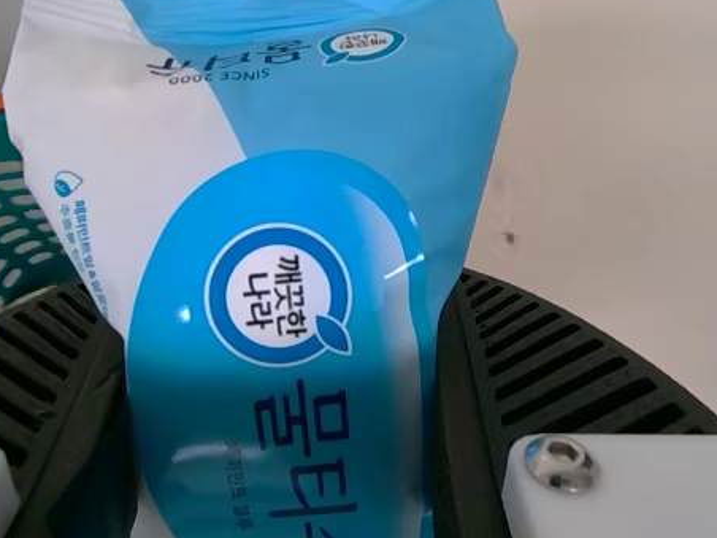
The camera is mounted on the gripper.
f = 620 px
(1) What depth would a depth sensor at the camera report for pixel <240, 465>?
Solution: The distance from the camera to pixel <240, 465> comes out to 9.5 cm.
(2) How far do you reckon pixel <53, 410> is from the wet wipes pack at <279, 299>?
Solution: The distance separating pixel <53, 410> and the wet wipes pack at <279, 299> is roughly 3.4 cm.
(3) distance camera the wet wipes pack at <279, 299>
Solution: The wet wipes pack at <279, 299> appears at a camera distance of 9.0 cm.
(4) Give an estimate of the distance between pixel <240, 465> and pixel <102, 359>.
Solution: Measured point to point, pixel <240, 465> and pixel <102, 359> are 2.6 cm apart.
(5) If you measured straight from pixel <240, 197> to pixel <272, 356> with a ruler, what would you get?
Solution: The real-world distance between pixel <240, 197> and pixel <272, 356> is approximately 2.4 cm.
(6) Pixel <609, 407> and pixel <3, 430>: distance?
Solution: The 3D distance between pixel <609, 407> and pixel <3, 430> comes to 7.9 cm.
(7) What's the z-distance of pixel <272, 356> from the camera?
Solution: The estimated depth of pixel <272, 356> from the camera is 9.1 cm.
